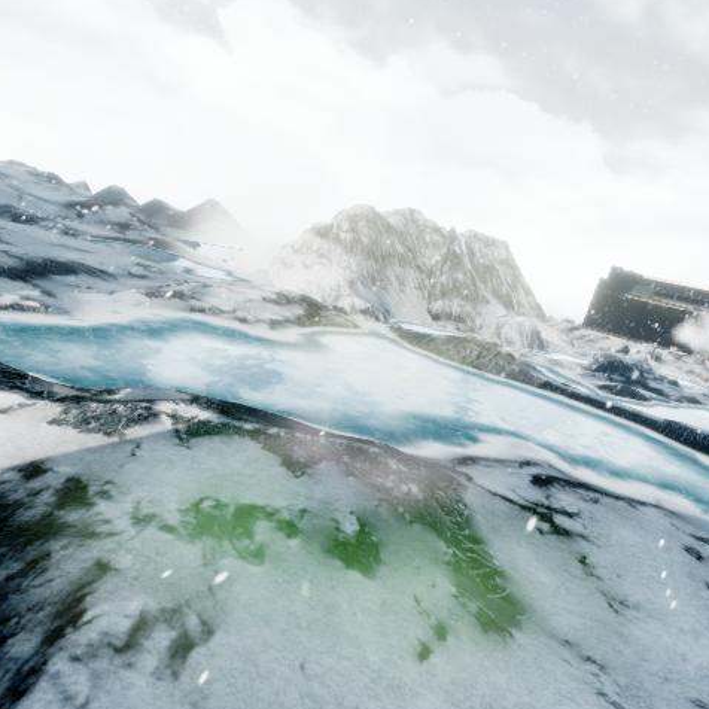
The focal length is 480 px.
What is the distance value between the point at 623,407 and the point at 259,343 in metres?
11.2

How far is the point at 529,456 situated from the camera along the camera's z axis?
904 centimetres

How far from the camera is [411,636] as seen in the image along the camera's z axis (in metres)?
3.50

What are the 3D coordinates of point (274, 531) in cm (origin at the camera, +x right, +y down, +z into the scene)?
(-70, 157, 410)

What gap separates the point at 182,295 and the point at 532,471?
12.1m

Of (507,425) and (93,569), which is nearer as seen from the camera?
(93,569)

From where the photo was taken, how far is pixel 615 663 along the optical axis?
3905 mm

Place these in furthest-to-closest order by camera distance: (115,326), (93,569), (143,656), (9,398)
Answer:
(115,326) > (9,398) > (93,569) > (143,656)

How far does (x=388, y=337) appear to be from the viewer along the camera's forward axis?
1872 centimetres

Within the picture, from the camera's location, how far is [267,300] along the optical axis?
17.8 metres

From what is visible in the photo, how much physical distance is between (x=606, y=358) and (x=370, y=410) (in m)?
15.1

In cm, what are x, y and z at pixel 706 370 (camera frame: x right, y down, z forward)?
(2086, 100, 2760)

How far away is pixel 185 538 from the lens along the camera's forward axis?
12.4ft

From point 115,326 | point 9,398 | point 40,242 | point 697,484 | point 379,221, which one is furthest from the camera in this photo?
point 379,221

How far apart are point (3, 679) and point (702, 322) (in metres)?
38.4

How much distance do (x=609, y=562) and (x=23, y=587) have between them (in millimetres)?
5959

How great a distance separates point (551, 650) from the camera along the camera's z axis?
3867 millimetres

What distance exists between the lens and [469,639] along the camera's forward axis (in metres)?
3.64

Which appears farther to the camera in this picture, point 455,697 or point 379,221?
point 379,221

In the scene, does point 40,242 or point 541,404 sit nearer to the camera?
point 541,404

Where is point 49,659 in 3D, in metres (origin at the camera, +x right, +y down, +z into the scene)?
(-1.77, 1.77, 2.67)

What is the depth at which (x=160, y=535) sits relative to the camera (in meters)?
3.73

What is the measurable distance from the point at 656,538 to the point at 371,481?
4233 millimetres
